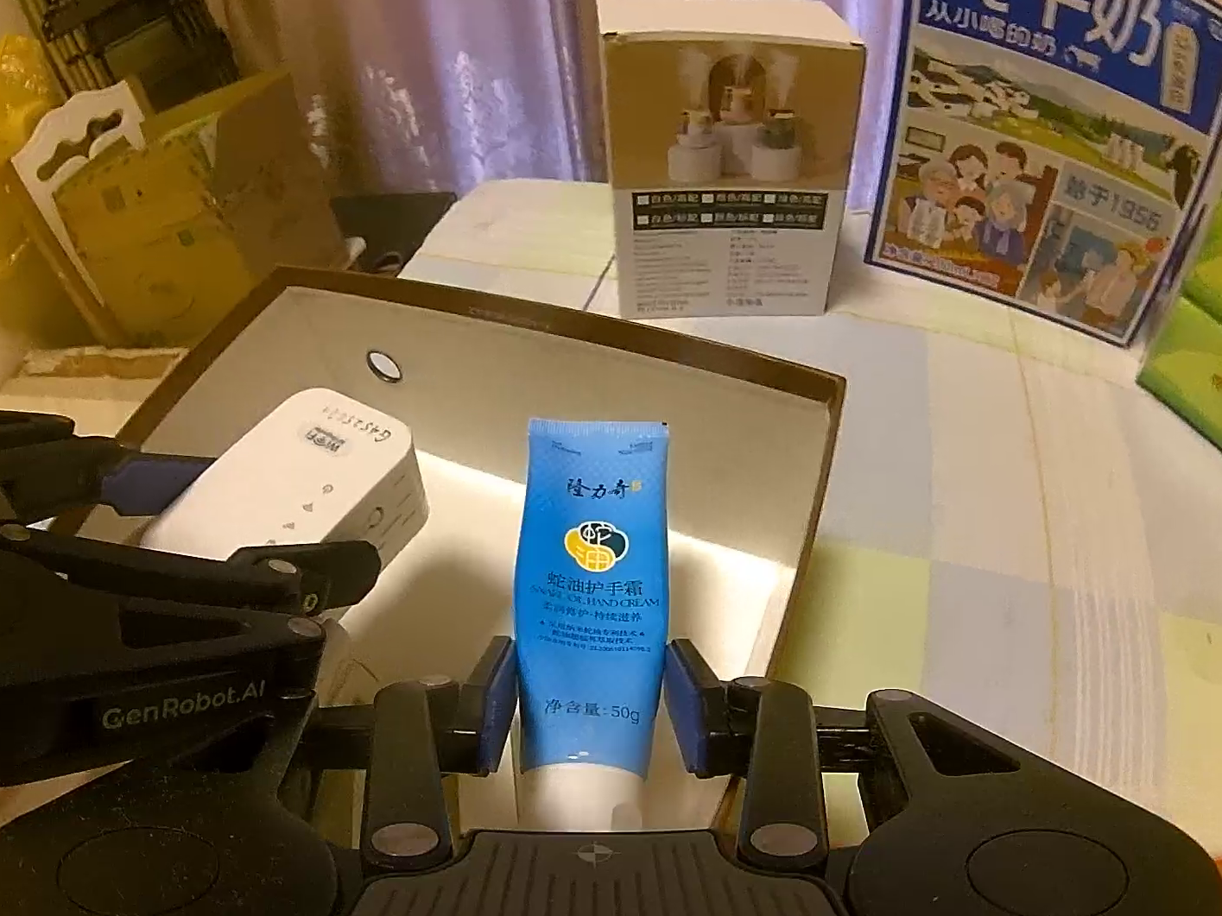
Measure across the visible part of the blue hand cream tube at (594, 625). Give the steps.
Actual size ≈ 3.6 cm
Edges: (515, 625), (667, 625)
Apparent size = 667 - 515 = 152 px
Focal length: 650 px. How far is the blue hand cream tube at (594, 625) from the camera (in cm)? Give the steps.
Distance from the camera = focal length · actual size / apparent size = 650 · 3.6 / 152 = 15.4 cm
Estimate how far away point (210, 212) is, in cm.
74.8
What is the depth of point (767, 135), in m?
0.29
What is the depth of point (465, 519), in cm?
31.4
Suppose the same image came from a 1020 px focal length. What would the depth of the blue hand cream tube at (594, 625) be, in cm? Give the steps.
Distance from the camera = focal length · actual size / apparent size = 1020 · 3.6 / 152 = 24.2 cm
